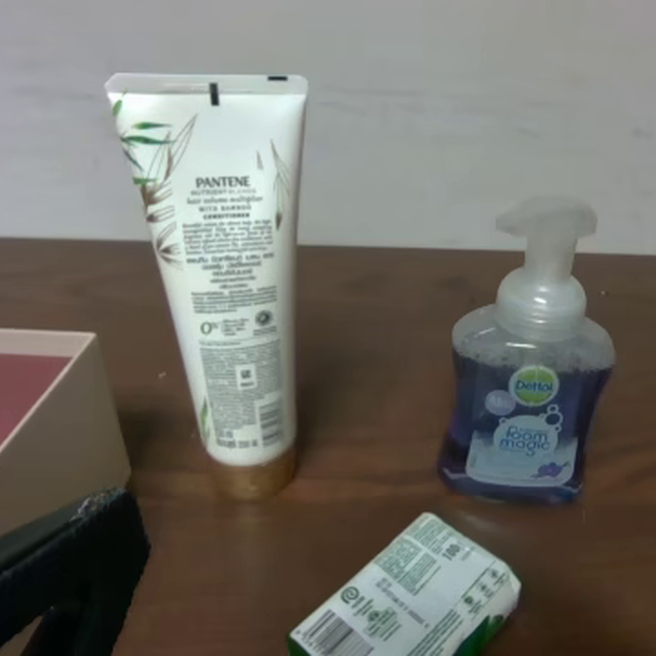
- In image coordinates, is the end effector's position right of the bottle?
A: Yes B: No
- B
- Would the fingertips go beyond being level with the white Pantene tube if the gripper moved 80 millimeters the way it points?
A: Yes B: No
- B
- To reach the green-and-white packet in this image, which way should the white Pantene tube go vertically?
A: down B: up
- A
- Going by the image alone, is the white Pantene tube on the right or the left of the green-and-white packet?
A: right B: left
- B
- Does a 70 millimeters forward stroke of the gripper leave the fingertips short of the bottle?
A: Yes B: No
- A
